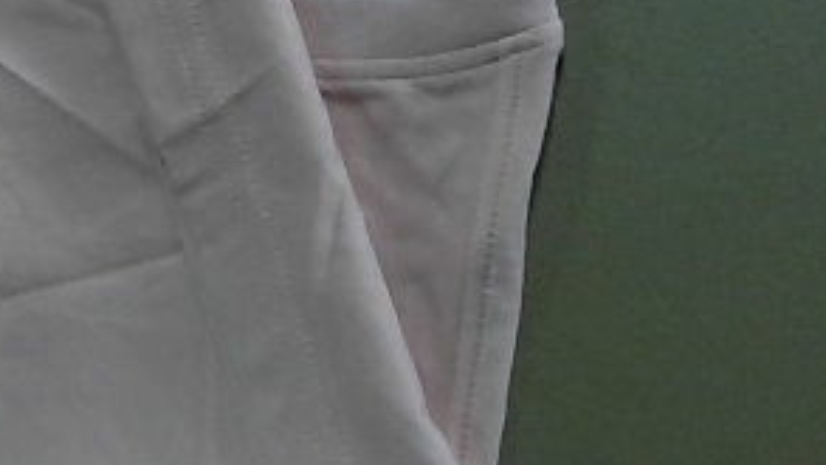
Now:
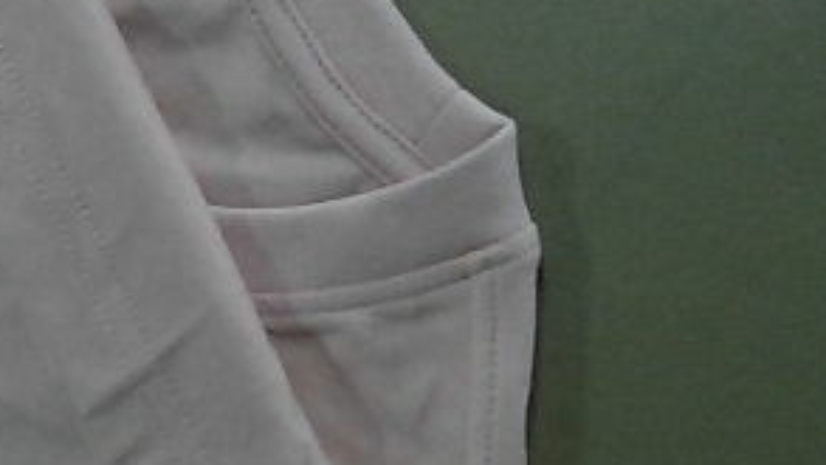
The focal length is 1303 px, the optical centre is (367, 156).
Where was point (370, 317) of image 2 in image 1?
[410, 87]
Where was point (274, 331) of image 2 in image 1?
[327, 92]
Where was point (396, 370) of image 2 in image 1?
[426, 134]
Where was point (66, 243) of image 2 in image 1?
[160, 1]
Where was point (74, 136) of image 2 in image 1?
out of view
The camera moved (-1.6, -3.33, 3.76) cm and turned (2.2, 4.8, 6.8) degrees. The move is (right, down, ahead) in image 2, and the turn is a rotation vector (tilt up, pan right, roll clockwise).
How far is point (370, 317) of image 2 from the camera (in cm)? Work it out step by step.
Match in image 1: (410, 87)
Lens distortion: small
Without the rotation = (410, 87) rotated by (-2.2, -4.8, -6.8) degrees = (296, 139)
Disparity in y = 139 - 317 = -178 px
Pixels from centre = 139 - 156 = -17 px
Depth = (focal length * move down - pixels from centre * move ahead) / disparity = (1303 * (-3.33) - (-17) * 3.76) / (-178) = (-4338.99 - (-63.92)) / (-178) = -4275.07 / (-178) = 24.0 cm
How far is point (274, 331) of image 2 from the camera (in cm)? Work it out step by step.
Match in image 1: (327, 92)
Lens distortion: small
Without the rotation = (327, 92) rotated by (-2.2, -4.8, -6.8) degrees = (213, 153)
Disparity in y = 153 - 331 = -178 px
Pixels from centre = 153 - 156 = -3 px
Depth = (focal length * move down - pixels from centre * move ahead) / disparity = (1303 * (-3.33) - (-3) * 3.76) / (-178) = (-4338.99 - (-11.28)) / (-178) = -4327.71 / (-178) = 24.3 cm
